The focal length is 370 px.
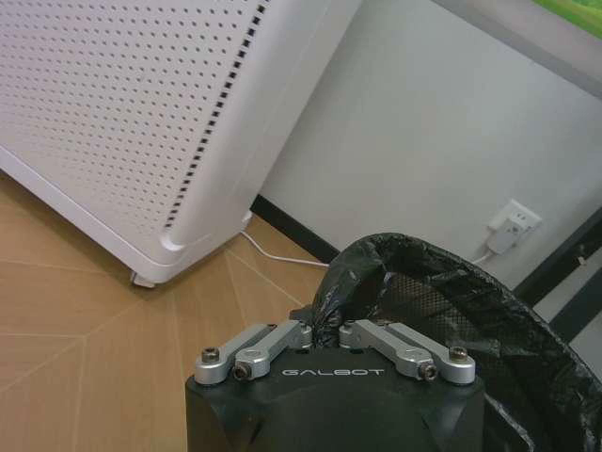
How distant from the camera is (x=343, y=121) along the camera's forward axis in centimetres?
95.9

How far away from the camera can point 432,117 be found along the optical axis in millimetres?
887

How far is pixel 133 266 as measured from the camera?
62.3 centimetres

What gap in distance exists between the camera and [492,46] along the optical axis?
2.638 ft

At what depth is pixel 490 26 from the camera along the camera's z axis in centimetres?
79.5

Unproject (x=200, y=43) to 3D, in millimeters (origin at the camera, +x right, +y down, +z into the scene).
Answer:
(-128, -237, 467)

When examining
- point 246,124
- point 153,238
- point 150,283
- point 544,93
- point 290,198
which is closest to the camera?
point 246,124

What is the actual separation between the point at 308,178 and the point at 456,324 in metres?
0.800

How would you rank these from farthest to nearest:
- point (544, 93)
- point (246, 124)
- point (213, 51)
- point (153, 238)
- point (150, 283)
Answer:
1. point (544, 93)
2. point (150, 283)
3. point (153, 238)
4. point (246, 124)
5. point (213, 51)

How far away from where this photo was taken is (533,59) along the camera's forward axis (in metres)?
0.787

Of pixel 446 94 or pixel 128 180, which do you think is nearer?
pixel 128 180

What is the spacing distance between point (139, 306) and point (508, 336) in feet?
1.923

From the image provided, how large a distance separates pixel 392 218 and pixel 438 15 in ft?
1.582

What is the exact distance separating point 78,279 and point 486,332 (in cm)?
63.3

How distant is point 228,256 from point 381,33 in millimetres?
641

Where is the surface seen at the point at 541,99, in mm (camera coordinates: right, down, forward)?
(520, -288, 803)

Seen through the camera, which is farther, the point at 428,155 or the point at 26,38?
the point at 428,155

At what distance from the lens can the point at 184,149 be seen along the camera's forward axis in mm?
523

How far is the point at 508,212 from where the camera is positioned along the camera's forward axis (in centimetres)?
88.5

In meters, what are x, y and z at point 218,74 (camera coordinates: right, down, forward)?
(-0.107, -0.200, 0.473)

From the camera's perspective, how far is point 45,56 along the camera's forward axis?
0.552 m

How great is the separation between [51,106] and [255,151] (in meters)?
0.323

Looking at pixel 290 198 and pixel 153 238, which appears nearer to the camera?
pixel 153 238
